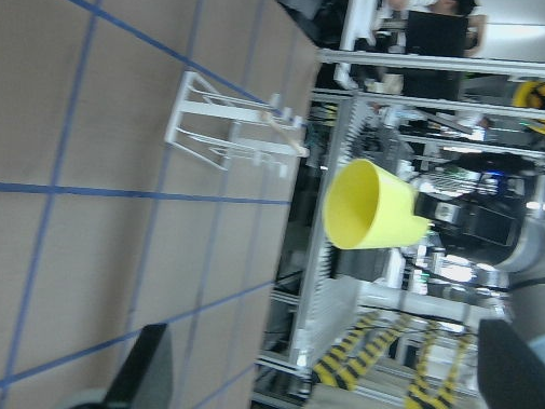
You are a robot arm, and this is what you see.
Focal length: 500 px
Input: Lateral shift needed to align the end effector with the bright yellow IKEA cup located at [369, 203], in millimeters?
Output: Maybe 80 mm right.
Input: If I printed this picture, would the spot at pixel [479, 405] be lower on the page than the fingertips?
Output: Yes.
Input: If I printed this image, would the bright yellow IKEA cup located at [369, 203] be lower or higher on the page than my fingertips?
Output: The bright yellow IKEA cup located at [369, 203] is higher in the image.
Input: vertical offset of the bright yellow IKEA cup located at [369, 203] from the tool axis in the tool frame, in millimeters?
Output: It's 37 mm down.
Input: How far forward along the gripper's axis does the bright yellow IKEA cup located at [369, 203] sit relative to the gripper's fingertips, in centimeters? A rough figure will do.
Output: Still 37 cm.
